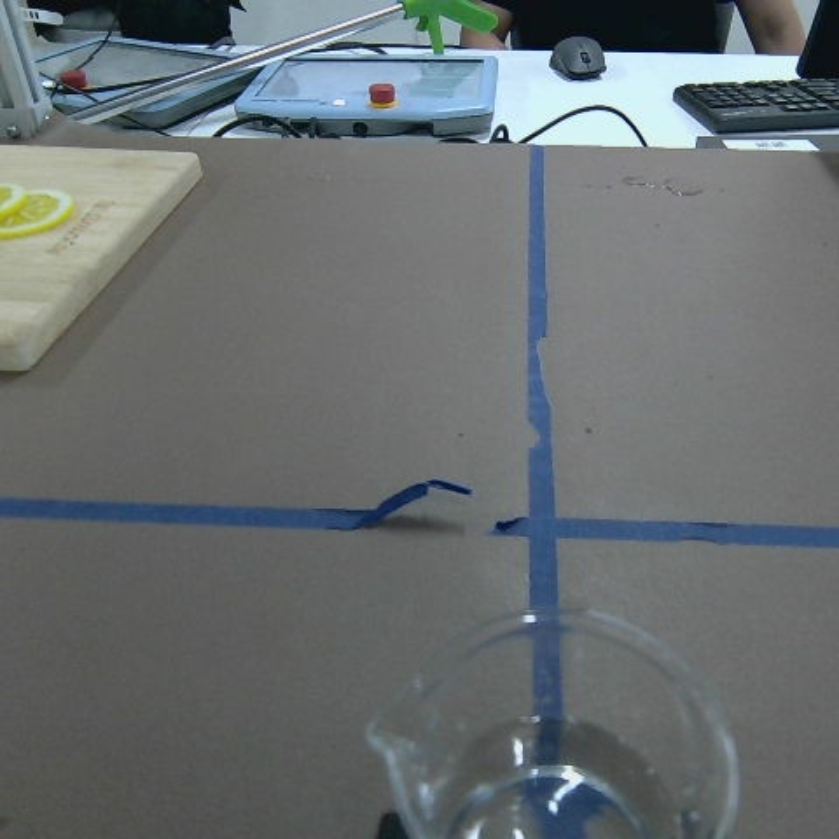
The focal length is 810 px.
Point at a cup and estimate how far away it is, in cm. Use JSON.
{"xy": [554, 724], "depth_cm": 23.5}
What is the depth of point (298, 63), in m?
1.032
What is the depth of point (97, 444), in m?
0.339
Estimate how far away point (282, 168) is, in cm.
57.5
